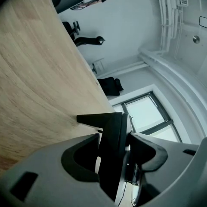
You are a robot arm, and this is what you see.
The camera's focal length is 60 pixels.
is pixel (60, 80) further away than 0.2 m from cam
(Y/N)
N
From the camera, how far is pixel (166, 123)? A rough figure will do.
0.9 m
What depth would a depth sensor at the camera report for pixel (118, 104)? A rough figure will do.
1.7 m
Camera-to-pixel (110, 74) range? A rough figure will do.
1.7 m
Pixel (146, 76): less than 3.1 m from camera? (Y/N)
Y
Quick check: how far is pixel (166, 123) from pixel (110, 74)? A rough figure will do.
1.8 m
